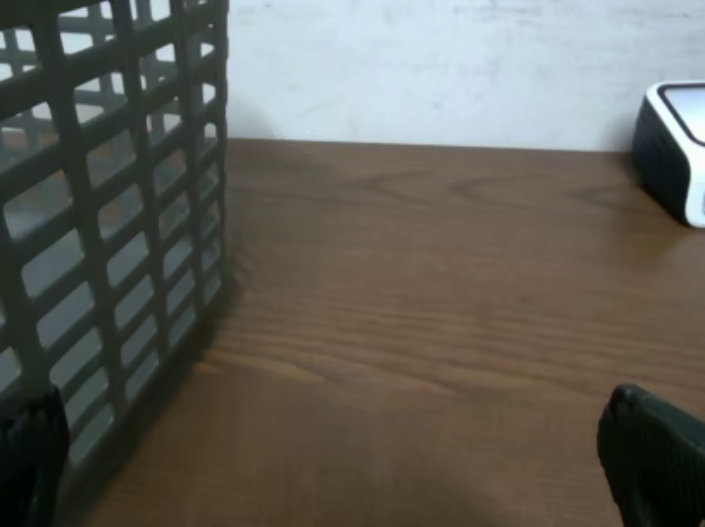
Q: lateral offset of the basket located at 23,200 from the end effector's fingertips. Left by 93 millimeters.
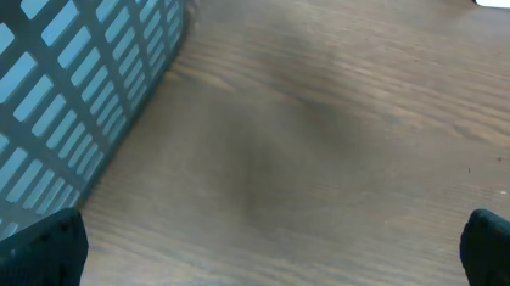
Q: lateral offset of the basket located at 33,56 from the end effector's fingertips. Left by 116 millimeters.
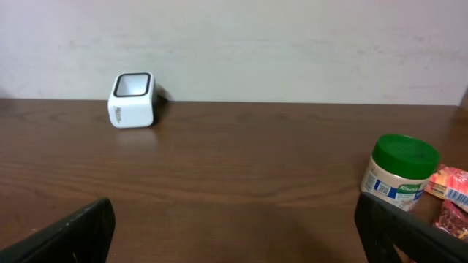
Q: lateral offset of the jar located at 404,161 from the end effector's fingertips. Right by 197 millimeters.
